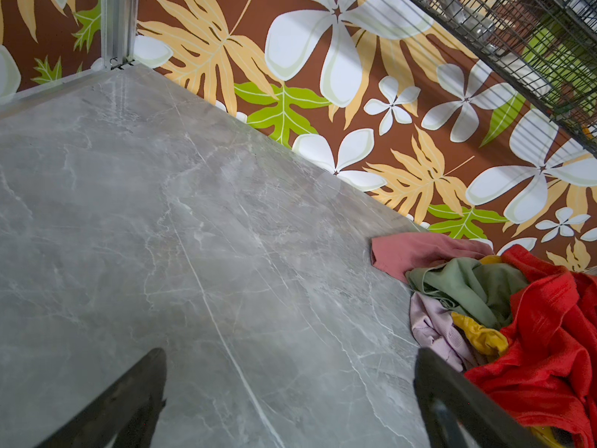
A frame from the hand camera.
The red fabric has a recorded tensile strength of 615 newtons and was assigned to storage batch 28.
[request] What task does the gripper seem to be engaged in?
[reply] It seems to be engaged in handling or sorting pieces of fabric, although it is not holding anything at present.
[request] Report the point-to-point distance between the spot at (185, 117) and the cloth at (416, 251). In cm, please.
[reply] Approx. 44.8 cm
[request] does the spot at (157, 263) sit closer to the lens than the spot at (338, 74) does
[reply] Yes
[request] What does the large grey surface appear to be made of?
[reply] It appears to be made of polished stone or a marble-effect material with pale veins.
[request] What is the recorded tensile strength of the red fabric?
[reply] 615 newtons
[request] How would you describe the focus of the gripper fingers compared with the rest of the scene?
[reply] The gripper fingers at the bottom edge are blurred, whereas the surface beyond them is comparatively sharp.
